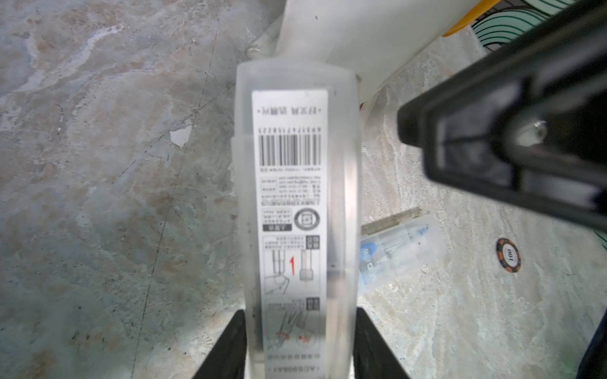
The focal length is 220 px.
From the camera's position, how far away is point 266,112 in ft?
0.24

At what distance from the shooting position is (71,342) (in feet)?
0.42

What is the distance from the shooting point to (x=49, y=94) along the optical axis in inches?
6.32

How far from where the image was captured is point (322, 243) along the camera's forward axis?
0.08 m

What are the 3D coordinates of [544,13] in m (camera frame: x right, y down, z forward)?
(0.429, -0.294, 0.402)

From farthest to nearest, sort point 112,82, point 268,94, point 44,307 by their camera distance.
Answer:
point 112,82 > point 44,307 > point 268,94

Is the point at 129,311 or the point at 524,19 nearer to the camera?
the point at 129,311

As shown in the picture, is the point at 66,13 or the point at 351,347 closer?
the point at 351,347

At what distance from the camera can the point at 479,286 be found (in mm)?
253

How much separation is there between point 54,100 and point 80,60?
38mm

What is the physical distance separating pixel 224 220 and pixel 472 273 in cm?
28.1

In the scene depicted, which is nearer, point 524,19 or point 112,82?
point 112,82

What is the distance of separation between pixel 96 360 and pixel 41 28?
9.35 inches

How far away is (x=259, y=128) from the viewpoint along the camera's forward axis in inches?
2.91

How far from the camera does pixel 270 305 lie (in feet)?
0.27

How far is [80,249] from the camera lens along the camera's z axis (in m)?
0.14

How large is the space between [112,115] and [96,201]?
0.07m

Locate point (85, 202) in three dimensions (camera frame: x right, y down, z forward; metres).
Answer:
(-0.153, 0.008, 0.150)

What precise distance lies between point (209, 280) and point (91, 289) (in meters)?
0.07

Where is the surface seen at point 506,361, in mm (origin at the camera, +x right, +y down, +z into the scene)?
(219, 174, 236)

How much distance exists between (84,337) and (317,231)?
166 millimetres

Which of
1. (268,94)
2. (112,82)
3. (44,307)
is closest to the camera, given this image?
(268,94)

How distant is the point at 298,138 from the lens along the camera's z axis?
0.07 m
